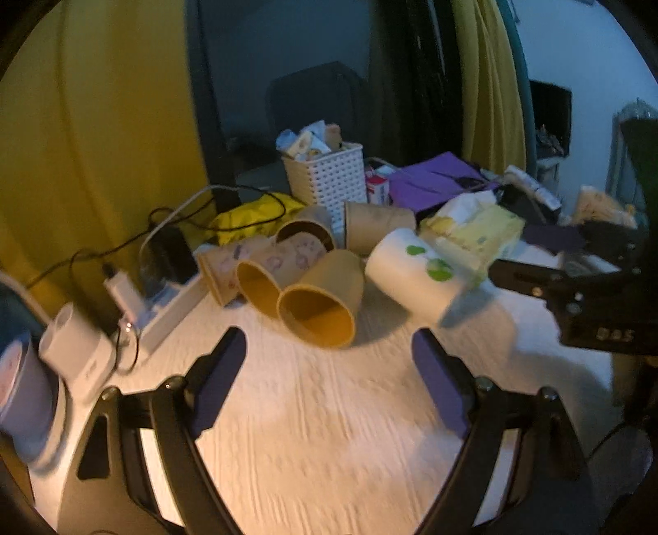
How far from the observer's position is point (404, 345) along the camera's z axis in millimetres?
205

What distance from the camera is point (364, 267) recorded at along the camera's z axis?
241 mm

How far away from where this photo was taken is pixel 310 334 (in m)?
0.225

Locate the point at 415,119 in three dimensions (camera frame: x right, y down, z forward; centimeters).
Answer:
(32.8, -54.9, 78.4)

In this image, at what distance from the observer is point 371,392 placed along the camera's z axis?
0.177m

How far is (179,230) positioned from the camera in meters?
0.268

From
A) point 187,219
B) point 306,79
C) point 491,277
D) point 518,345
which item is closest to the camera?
point 491,277

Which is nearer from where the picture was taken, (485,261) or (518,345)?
(518,345)

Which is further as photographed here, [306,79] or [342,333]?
[306,79]

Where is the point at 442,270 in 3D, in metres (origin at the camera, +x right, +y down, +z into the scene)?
(0.095, 0.004, 0.192)

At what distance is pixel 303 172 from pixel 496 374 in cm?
32.8

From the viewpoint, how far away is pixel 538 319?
0.186m

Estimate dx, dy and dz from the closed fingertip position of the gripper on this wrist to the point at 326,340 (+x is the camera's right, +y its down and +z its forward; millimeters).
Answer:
(0, 31, 88)

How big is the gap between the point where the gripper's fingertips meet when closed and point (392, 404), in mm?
92

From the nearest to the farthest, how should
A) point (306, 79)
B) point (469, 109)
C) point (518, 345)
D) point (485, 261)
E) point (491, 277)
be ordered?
1. point (491, 277)
2. point (518, 345)
3. point (485, 261)
4. point (306, 79)
5. point (469, 109)

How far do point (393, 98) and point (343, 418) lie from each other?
1.008 metres

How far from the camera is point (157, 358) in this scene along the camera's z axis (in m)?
0.221

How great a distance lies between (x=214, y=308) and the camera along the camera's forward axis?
279mm

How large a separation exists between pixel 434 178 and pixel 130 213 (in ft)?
1.549

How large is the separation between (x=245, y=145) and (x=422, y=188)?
1.202ft

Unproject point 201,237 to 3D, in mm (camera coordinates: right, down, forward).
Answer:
(-170, -39, 310)

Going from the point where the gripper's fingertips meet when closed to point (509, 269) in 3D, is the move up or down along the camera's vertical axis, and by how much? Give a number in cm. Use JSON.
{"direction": "up", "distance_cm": 3.3}

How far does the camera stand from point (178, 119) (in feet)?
0.743

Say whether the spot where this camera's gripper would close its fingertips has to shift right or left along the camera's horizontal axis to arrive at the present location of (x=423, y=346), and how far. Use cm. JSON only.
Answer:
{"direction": "right", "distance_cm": 4.3}

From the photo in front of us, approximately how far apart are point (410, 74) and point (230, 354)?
3.291 ft

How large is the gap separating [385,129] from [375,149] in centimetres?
9.5

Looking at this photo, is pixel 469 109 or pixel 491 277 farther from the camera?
pixel 469 109
